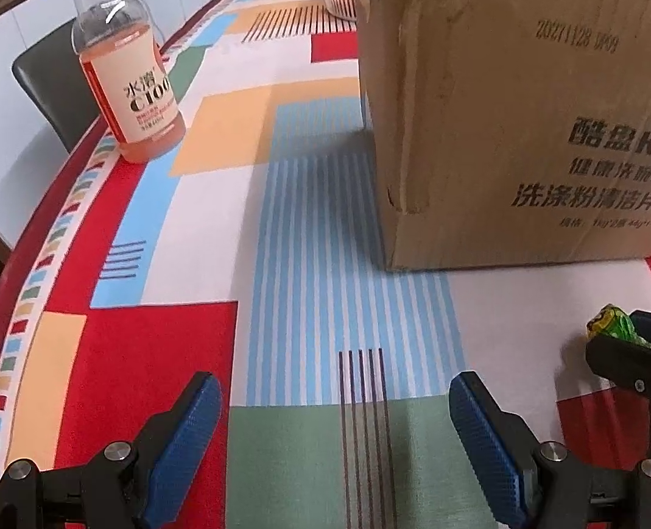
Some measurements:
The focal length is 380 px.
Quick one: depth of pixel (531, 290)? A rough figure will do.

roughly 0.18 metres

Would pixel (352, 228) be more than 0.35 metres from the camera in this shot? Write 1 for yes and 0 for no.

0

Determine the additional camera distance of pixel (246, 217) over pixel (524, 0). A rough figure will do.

roughly 0.15 metres

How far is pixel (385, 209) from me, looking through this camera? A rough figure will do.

roughly 0.17 metres

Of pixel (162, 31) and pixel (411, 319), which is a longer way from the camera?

pixel (162, 31)

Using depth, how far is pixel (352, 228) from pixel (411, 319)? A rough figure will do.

roughly 0.07 metres

